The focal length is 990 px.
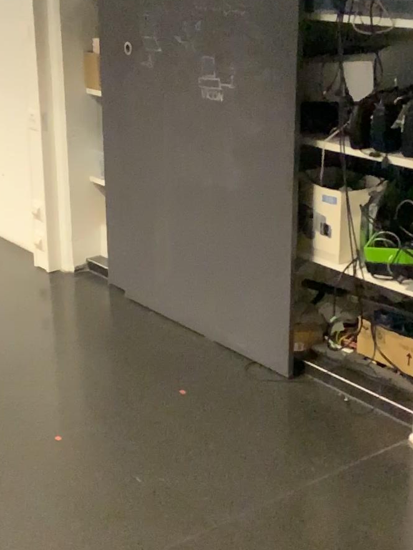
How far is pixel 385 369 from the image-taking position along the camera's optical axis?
10.8 feet

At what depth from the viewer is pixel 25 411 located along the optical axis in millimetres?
3233

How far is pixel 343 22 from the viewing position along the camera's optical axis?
2.99 metres

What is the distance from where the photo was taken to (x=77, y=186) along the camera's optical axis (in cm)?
440

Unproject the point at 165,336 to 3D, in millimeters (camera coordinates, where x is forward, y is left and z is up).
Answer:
(3834, 158, -237)

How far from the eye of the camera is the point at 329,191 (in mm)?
3323

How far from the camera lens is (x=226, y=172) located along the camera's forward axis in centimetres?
349

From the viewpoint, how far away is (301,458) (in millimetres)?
2957

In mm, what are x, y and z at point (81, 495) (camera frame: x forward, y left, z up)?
(2763, 348, -613)

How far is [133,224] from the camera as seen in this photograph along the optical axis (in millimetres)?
4077

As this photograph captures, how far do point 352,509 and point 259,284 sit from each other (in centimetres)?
101

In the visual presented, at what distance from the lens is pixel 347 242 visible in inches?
127

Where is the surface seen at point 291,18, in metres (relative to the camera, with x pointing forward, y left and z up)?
(3.07, -0.26, 0.80)
